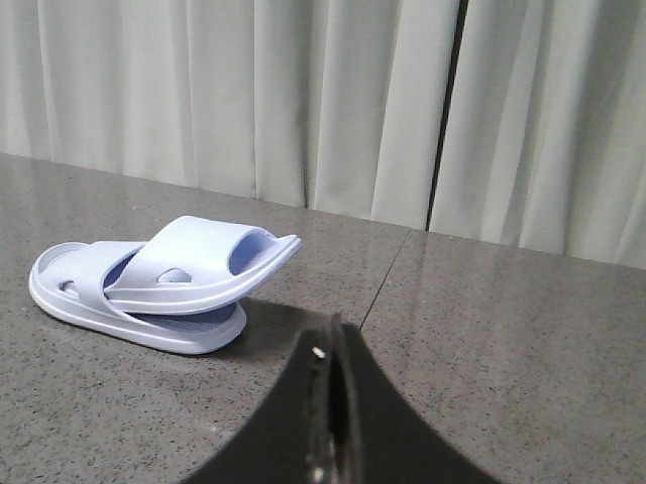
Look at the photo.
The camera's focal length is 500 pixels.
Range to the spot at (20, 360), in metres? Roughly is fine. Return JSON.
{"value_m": 0.41}
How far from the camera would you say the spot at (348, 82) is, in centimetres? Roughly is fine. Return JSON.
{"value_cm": 74}
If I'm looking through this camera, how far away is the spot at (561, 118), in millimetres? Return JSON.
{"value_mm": 650}
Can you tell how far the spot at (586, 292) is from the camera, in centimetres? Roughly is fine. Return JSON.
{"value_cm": 60}
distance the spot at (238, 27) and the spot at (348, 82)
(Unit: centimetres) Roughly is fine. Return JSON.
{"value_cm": 19}
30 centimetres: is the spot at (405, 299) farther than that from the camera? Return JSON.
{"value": true}
